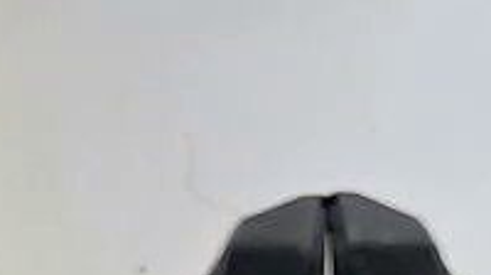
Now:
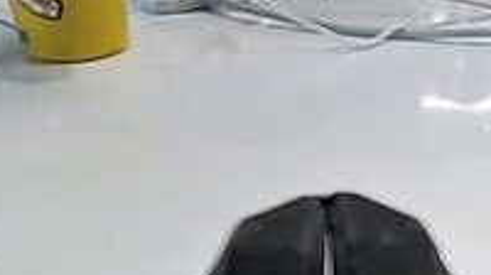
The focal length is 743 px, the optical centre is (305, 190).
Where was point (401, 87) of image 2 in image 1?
out of view
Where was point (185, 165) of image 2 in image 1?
out of view
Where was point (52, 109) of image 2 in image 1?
out of view
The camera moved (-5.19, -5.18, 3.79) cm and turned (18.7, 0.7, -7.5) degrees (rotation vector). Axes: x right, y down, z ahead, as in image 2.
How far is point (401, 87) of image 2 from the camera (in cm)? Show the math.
Same point in image 1: out of view, so can't triangulate
Depth ≈ 43.2 cm
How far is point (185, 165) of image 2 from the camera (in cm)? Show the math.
Same point in image 1: out of view, so can't triangulate
Depth ≈ 34.4 cm
